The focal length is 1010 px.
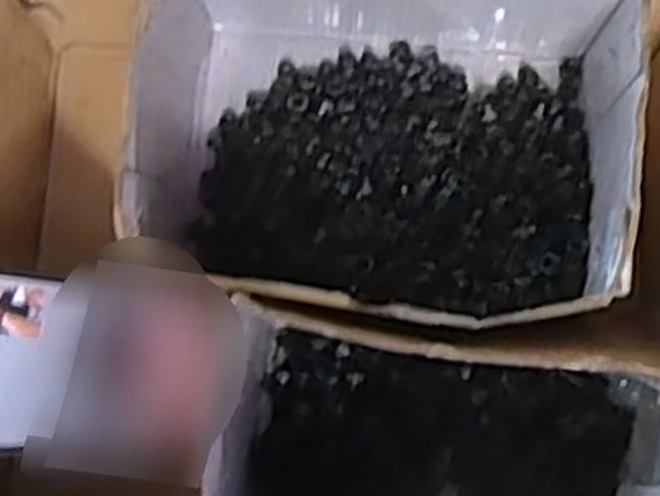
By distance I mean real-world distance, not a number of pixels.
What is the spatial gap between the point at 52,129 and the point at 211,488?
0.735 feet

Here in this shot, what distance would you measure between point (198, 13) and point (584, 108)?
0.20 metres

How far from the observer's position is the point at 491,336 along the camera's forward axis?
401 mm

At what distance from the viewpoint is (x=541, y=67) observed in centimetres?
50.7

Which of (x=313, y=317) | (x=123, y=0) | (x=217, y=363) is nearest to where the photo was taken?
(x=313, y=317)

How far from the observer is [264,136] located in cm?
49.6

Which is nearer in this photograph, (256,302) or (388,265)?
(256,302)

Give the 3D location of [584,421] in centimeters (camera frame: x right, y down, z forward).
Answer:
(12.2, 8.3, 48.2)

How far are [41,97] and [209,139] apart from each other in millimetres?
86

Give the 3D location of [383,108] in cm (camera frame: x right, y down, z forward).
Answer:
(2.7, -6.9, 49.5)

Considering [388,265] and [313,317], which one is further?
[388,265]

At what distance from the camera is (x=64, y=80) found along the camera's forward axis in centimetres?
53.4

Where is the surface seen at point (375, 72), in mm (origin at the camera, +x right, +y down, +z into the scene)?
(23, -88, 503)

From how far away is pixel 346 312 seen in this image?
407mm

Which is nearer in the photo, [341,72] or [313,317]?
[313,317]

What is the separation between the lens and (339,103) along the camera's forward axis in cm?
49.7

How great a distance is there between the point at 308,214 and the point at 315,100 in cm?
6.1

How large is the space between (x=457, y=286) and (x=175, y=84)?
174mm

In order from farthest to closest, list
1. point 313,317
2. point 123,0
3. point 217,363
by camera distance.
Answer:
point 123,0, point 217,363, point 313,317

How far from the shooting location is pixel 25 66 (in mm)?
497

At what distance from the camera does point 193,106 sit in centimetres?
50.8

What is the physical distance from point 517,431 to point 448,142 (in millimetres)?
141

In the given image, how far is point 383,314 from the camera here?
41.0cm
